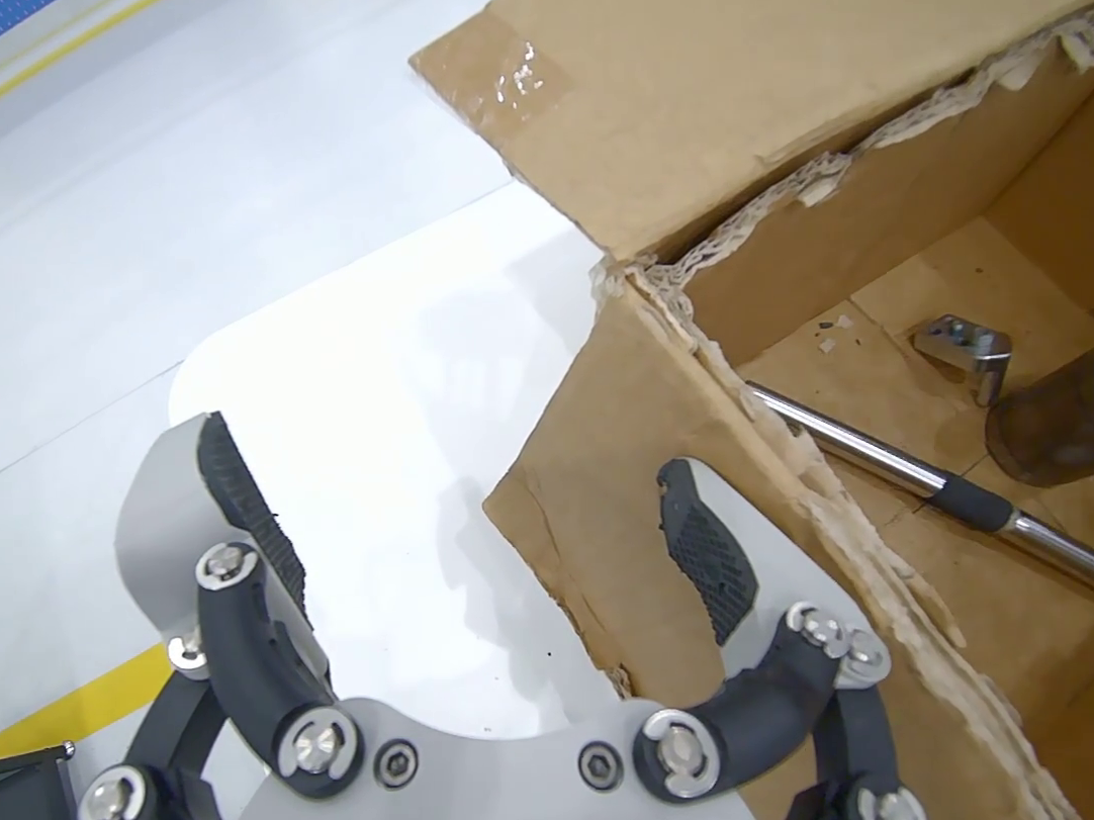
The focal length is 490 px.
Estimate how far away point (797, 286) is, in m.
0.202
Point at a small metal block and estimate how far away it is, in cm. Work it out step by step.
Location: (966, 351)
Endpoints: (934, 319), (1003, 378)
Span in the image = sqrt((1003 - 934)^2 + (378 - 319)^2) = 91 px
Real span ≈ 4.5 cm
Distance = focal length * real span / span in the image = 490 * 4.5 / 91 = 24.2 cm
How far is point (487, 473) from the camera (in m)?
0.271
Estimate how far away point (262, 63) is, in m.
1.488
